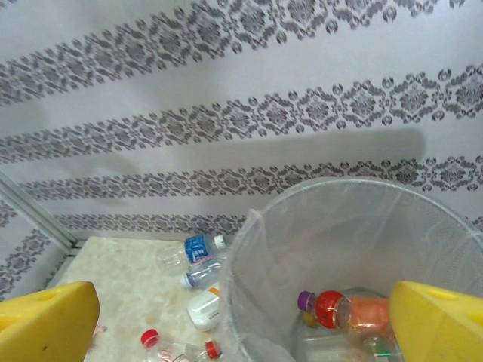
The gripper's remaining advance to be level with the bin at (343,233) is 29.8 centimeters.
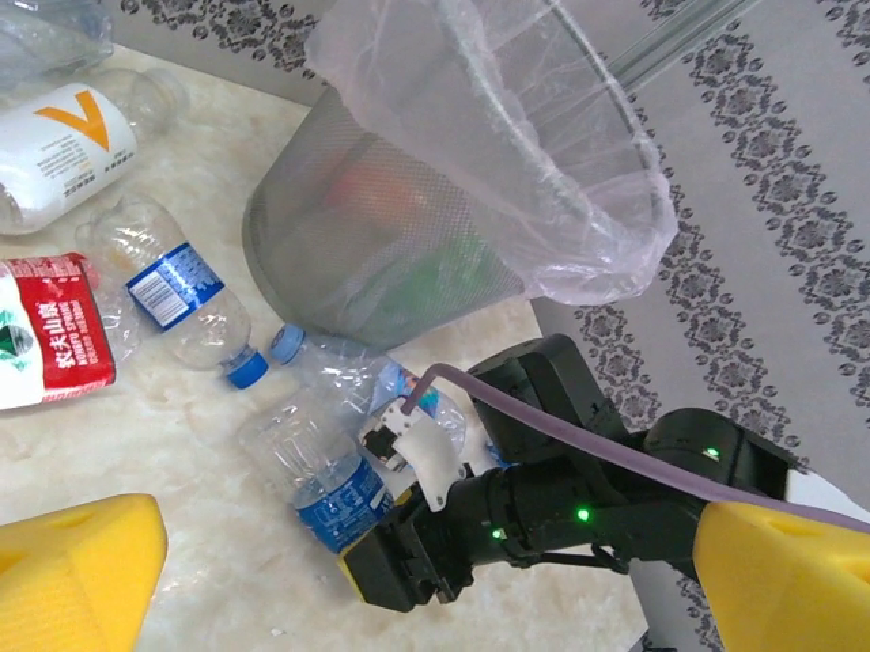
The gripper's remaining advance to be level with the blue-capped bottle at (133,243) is 27.3 centimeters.
